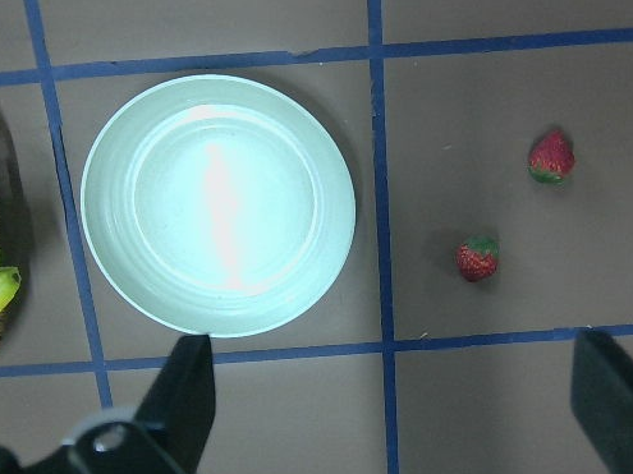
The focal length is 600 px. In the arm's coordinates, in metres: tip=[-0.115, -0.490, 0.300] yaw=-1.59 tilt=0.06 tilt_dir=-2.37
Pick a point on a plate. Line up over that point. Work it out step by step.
Plate: at (218, 202)
Where the gripper would land: (356, 154)
Gap right in the picture ≈ -0.105 m
Gap up in the picture ≈ -0.033 m
Picture right, in the arm's axes = (cos(yaw), sin(yaw)) = (cos(-1.59), sin(-1.59)) = (-0.019, -1.000)
Picture up, in the arm's axes = (-sin(yaw), cos(yaw)) = (1.000, -0.019)
Move = gap right · picture right + gap up · picture up = -0.105 · (-0.019, -1.000) + (-0.033) · (1.000, -0.019) = (-0.031, 0.106) m
Goal = tip + move = (-0.115, -0.490) + (-0.031, 0.106) = (-0.146, -0.384) m
Distance to move = √((-0.031)² + 0.106²) = 0.110 m
Lined up to begin with (within 0.02 m)? 0.110 ≥ 0.02, so no
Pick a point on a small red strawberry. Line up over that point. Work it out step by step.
Small red strawberry: at (476, 256)
Where the gripper would land: (356, 154)
Gap right in the picture ≈ 0.087 m
Gap up in the picture ≈ -0.075 m
Picture right, in the arm's axes = (cos(yaw), sin(yaw)) = (cos(-1.59), sin(-1.59)) = (-0.019, -1.000)
Picture up, in the arm's axes = (-sin(yaw), cos(yaw)) = (1.000, -0.019)
Move = gap right · picture right + gap up · picture up = 0.087 · (-0.019, -1.000) + (-0.075) · (1.000, -0.019) = (-0.077, -0.086) m
Goal = tip + move = (-0.115, -0.490) + (-0.077, -0.086) = (-0.192, -0.576) m
Distance to move = √((-0.077)² + (-0.086)²) = 0.115 m
Lined up to begin with (within 0.02 m)? 0.115 ≥ 0.02, so no
